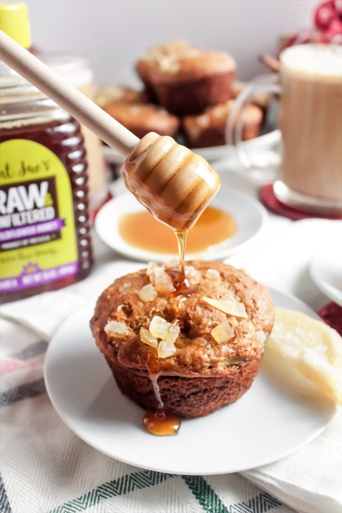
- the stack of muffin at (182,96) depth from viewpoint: 0.66 m
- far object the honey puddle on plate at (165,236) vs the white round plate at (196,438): the honey puddle on plate
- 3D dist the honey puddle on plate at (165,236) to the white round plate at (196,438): 0.19 m
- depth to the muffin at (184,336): 0.37 m
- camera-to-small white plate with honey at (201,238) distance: 0.53 m
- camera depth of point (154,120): 0.63 m
